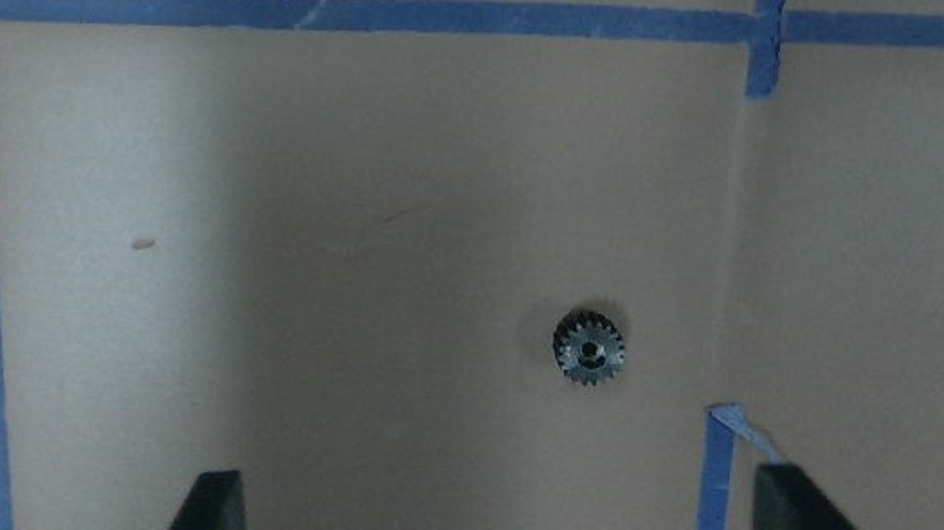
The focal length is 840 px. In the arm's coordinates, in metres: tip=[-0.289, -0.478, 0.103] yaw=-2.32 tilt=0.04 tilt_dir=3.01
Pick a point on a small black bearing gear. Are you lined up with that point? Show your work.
Small black bearing gear: at (586, 343)
Going straight down, the gripper lands at: (460, 313)
Error right in the image ≈ 0.039 m
Error up in the image ≈ -0.009 m
Image right, in the arm's axes = (cos(yaw), sin(yaw)) = (cos(-2.32), sin(-2.32)) = (-0.681, -0.732)
Image up, in the arm's axes = (-sin(yaw), cos(yaw)) = (0.732, -0.681)
Move = error right · image right + error up · image up = 0.039 · (-0.681, -0.732) + (-0.009) · (0.732, -0.681) = (-0.033, -0.022) m
Goal = tip + move = (-0.289, -0.478) + (-0.033, -0.022) = (-0.322, -0.500) m
Length of the move = √((-0.033)² + (-0.022)²) = 0.040 m
Lined up (within 0.02 m)? 0.040 ≥ 0.02, so no
